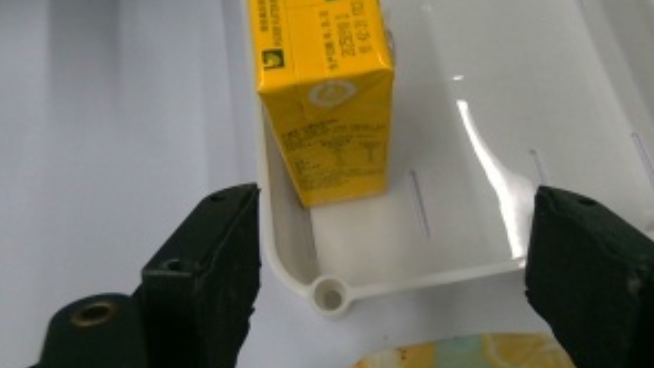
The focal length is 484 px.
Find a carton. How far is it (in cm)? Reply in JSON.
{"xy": [322, 58], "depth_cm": 14.2}
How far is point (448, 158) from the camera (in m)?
0.250
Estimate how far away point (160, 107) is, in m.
0.267
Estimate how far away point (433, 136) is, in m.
0.255
